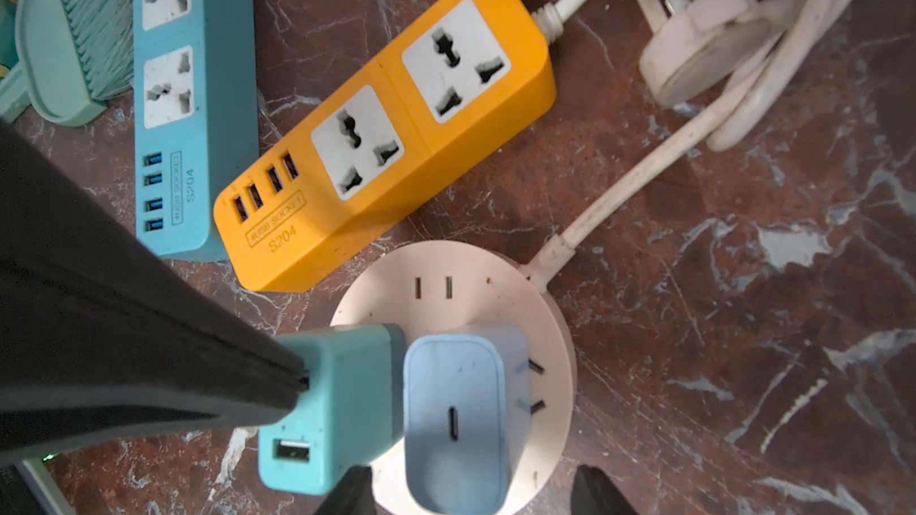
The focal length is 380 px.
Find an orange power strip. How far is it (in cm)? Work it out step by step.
Location: (387, 127)
Endpoints: (235, 269), (533, 21)
Span in the image = sqrt((533 - 235)^2 + (269 - 21)^2) = 388 px
Real span ≈ 15.7 cm
Depth = focal length * real span / span in the image = 380 * 15.7 / 388 = 15.4 cm
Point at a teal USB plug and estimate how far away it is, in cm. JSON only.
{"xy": [340, 410], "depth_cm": 10.7}
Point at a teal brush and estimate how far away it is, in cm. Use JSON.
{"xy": [76, 29], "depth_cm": 24.8}
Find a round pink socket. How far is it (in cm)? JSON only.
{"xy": [471, 286], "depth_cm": 14.1}
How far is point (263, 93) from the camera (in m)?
0.212
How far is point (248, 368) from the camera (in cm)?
8.6
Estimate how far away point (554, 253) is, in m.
0.143
